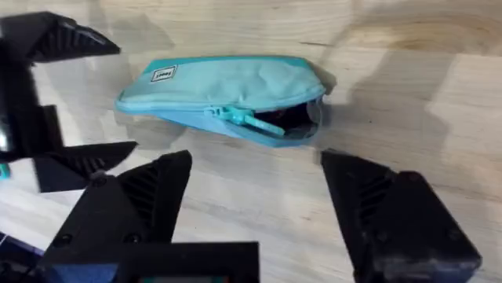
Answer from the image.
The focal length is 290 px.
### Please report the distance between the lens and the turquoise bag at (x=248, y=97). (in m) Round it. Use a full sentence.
In this image, the depth of the turquoise bag at (x=248, y=97) is roughly 0.26 meters.

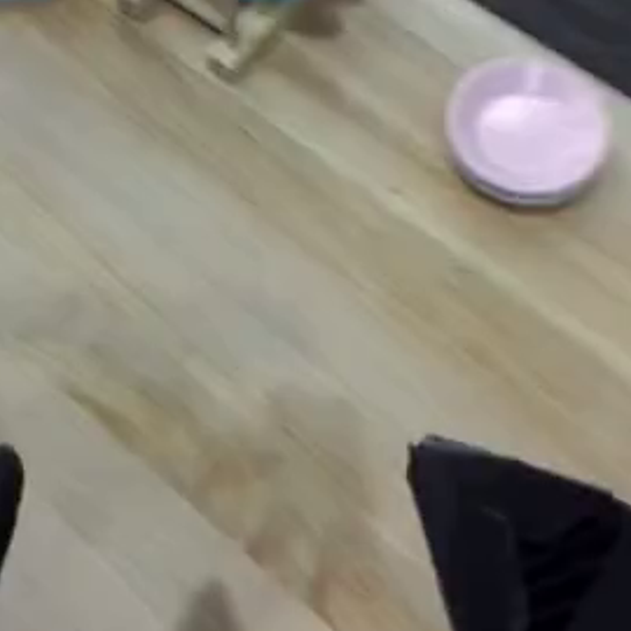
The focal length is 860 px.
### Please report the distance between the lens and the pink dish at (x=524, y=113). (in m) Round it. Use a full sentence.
In this image, the depth of the pink dish at (x=524, y=113) is roughly 0.43 meters.

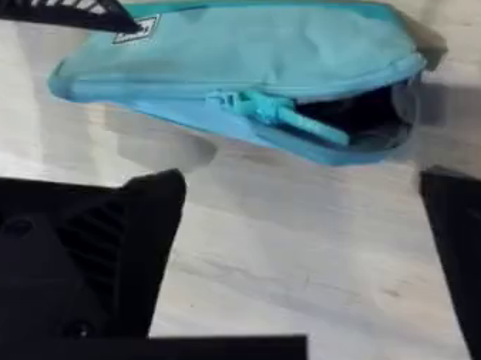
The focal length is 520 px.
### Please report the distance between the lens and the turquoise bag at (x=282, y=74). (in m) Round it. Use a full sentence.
In this image, the depth of the turquoise bag at (x=282, y=74) is roughly 0.26 meters.

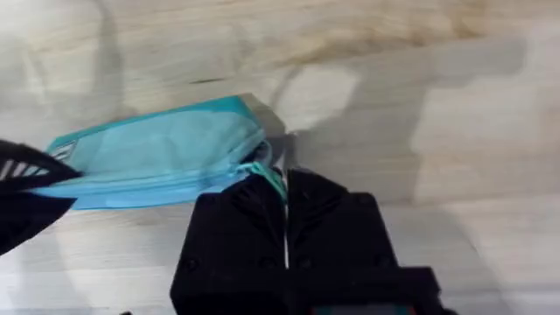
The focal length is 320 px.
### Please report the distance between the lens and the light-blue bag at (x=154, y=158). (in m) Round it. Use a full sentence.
In this image, the depth of the light-blue bag at (x=154, y=158) is roughly 0.23 meters.

